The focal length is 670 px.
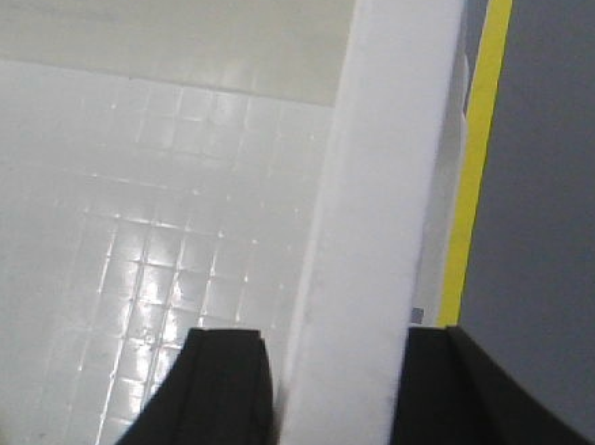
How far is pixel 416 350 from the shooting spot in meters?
0.107

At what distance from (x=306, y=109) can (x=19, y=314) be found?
17.3 cm

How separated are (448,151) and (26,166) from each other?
0.774ft

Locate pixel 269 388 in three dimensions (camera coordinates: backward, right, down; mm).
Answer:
(-102, -4, 25)

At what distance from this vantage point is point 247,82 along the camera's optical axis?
0.307 meters

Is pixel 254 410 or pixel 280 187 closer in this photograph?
pixel 254 410

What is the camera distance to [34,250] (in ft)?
1.128

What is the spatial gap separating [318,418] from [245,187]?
0.243 meters

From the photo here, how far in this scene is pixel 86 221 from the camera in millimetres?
341

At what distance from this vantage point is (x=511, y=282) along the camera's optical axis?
1201 millimetres

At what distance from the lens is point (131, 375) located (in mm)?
329

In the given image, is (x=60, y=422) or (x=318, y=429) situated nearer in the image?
(x=318, y=429)

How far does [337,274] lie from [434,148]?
0.025 metres

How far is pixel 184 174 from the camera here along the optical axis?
1.095 ft

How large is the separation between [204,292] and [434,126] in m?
0.238

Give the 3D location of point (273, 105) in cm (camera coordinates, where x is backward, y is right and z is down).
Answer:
(-32.4, -1.1, -5.7)

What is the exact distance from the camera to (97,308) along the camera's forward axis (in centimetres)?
33.4

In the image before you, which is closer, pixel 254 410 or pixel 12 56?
pixel 254 410

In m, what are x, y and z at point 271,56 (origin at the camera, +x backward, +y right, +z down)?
(-0.257, -0.010, -0.064)

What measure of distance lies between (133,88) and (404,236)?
26.7cm

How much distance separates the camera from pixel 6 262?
0.345 m
